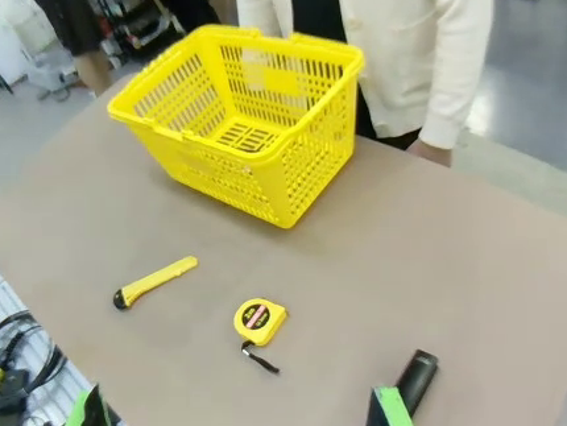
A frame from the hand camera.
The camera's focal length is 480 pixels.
- more distant of the point at x=385, y=95 / the point at x=178, y=322: The point at x=385, y=95
- straight-line distance the point at x=472, y=396 to the point at x=269, y=58: 596 millimeters
- depth of the point at x=206, y=62: 853 millimeters
- the point at x=178, y=322 to the point at x=325, y=380 dist: 232 millimeters
